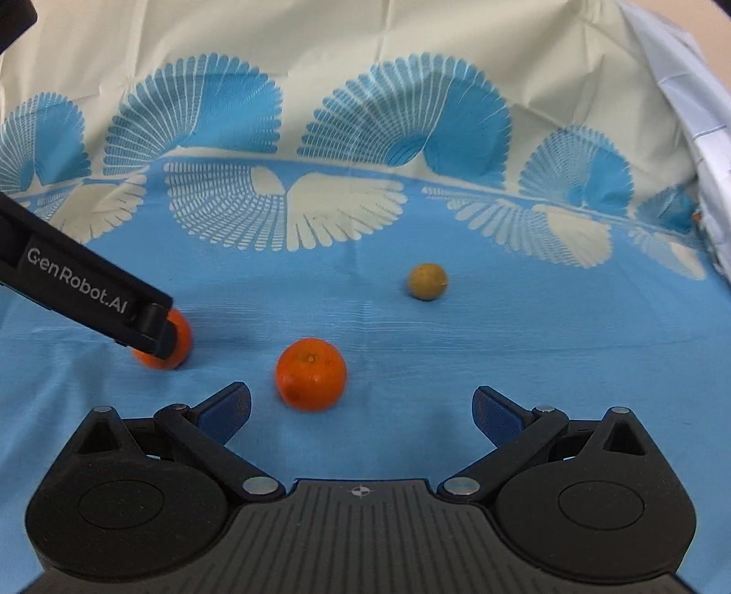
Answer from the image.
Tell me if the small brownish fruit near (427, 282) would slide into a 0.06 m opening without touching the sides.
yes

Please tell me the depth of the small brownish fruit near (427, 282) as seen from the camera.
Roughly 0.233 m.

